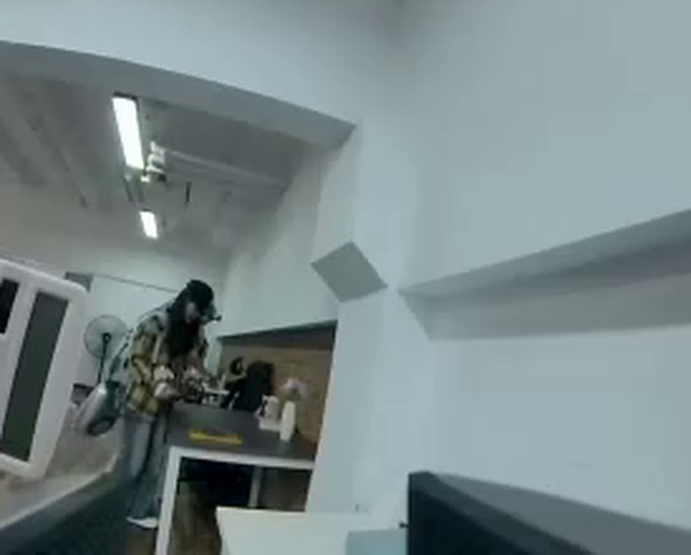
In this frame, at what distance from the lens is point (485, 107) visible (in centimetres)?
105.6

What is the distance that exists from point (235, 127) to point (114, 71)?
216.4cm

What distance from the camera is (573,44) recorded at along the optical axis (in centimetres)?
77.0

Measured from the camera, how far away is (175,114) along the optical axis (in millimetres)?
3074

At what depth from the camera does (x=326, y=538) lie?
840 mm

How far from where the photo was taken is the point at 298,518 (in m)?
0.94

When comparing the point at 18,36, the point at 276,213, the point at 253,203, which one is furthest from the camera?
the point at 253,203

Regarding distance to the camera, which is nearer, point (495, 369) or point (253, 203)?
point (495, 369)

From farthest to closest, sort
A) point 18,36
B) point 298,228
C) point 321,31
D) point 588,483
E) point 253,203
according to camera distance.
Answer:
point 253,203 → point 298,228 → point 321,31 → point 18,36 → point 588,483

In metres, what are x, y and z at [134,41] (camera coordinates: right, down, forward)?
(-0.767, -0.928, 1.167)

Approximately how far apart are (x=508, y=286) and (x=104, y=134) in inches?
169.42

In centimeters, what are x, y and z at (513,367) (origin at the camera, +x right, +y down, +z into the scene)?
(45.4, 23.4, 99.5)

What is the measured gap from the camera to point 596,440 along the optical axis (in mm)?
728

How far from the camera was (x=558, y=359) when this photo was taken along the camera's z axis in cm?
87.5

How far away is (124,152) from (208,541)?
3.36m

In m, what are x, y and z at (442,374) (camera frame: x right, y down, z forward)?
(0.328, 0.319, 1.252)

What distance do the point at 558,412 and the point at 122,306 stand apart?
15.756ft

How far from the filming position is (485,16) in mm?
1095

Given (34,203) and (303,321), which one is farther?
(34,203)

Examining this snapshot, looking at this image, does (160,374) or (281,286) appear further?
(281,286)

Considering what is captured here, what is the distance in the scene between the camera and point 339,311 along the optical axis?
66.09 inches

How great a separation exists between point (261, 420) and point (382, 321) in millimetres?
1534

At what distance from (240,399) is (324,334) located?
1.33m
